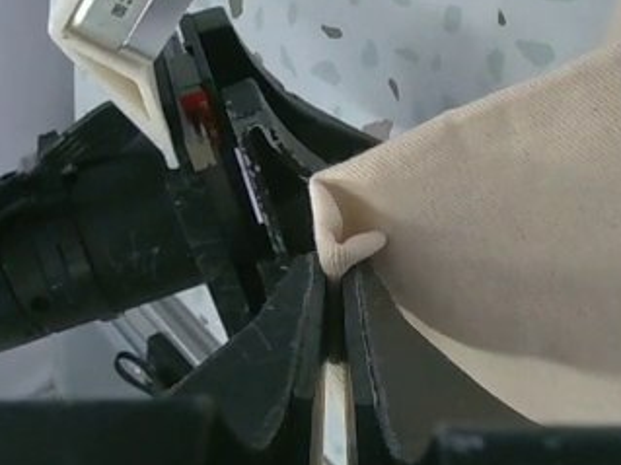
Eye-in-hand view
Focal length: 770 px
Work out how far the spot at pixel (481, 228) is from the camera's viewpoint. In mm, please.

153 millimeters

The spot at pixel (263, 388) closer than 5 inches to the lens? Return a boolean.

true

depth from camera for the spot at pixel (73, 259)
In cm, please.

23.6 centimeters

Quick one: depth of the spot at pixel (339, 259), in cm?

13.4 centimeters

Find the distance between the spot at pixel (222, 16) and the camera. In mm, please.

260 millimeters

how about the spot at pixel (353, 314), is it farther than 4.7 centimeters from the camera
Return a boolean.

true

